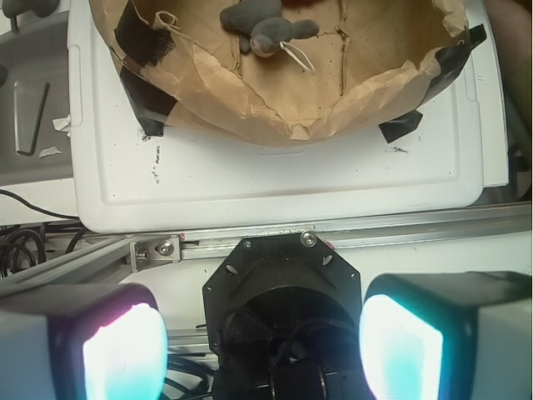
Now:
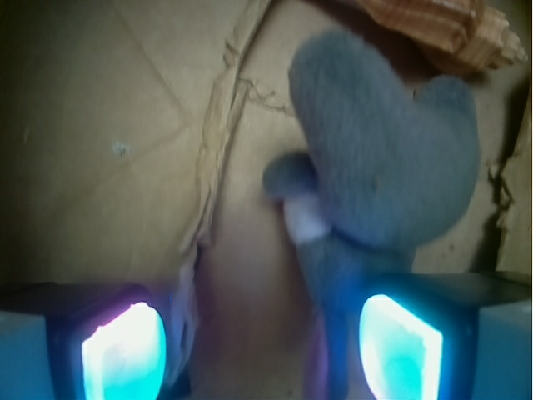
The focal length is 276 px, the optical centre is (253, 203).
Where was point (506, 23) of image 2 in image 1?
out of view
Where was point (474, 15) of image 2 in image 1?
out of view
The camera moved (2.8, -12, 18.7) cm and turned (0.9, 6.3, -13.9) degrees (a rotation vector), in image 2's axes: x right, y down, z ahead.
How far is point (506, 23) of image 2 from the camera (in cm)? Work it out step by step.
Same point in image 1: out of view, so can't triangulate
Depth ≈ 6.8 cm
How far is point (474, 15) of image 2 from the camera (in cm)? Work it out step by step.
Same point in image 1: out of view, so can't triangulate
Depth ≈ 6.5 cm
